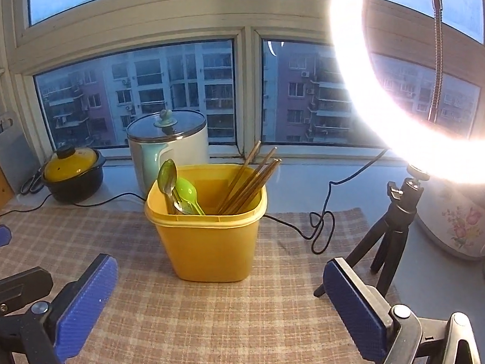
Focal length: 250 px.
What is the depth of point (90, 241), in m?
0.426
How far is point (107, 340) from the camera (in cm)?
26.5
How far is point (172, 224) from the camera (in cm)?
26.7
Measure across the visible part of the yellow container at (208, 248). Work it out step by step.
Real size ≈ 16.9 cm
Opposite edges: (206, 164), (206, 281)
Size in the image = 281 − 164 = 117 px
